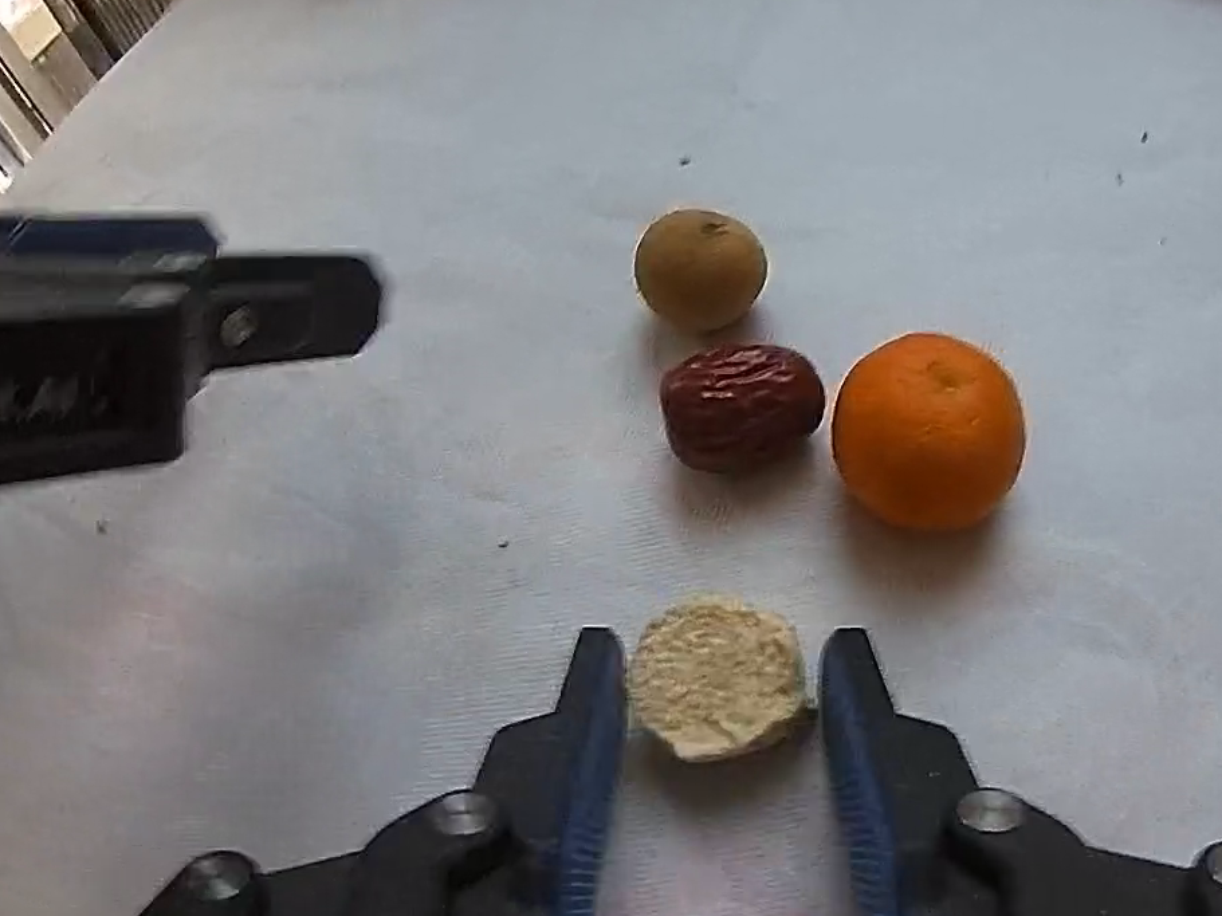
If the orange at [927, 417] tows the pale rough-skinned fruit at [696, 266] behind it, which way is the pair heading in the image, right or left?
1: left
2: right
2
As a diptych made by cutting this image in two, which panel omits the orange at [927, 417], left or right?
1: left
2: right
1
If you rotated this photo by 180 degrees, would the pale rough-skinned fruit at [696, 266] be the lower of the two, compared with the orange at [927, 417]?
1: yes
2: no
1
